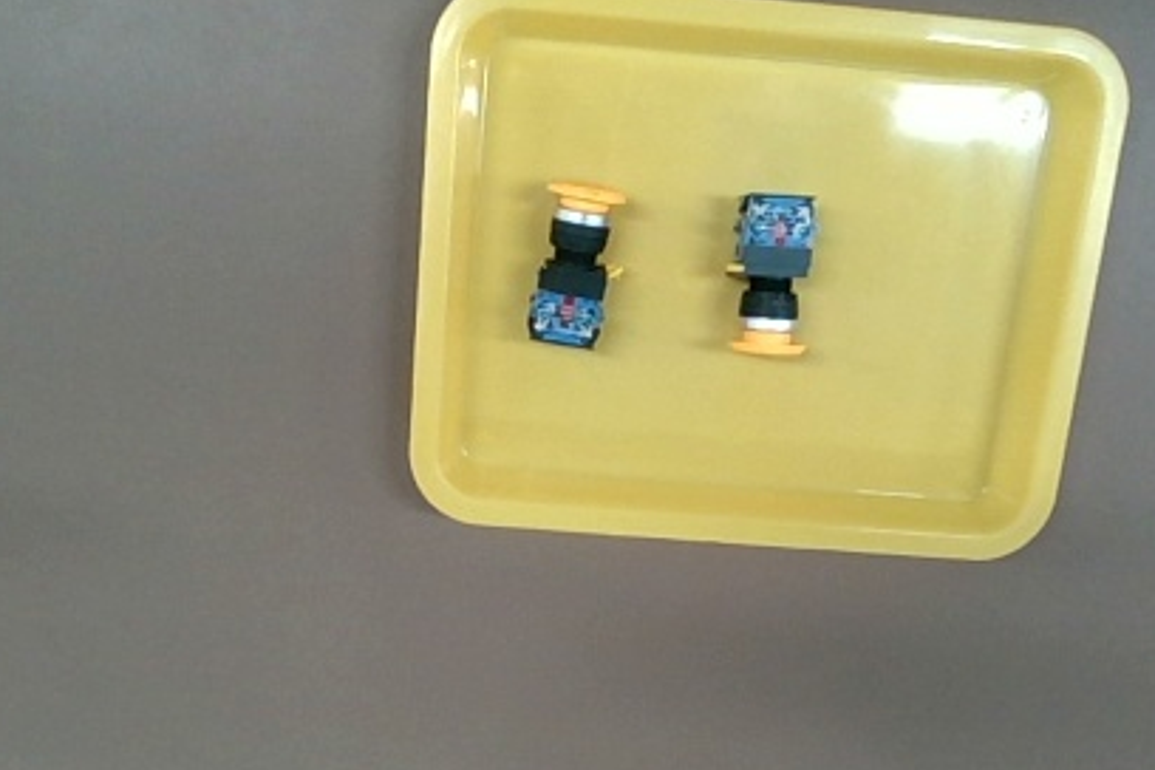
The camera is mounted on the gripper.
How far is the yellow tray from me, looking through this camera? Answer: 0.549 m
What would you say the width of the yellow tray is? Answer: 0.334 m
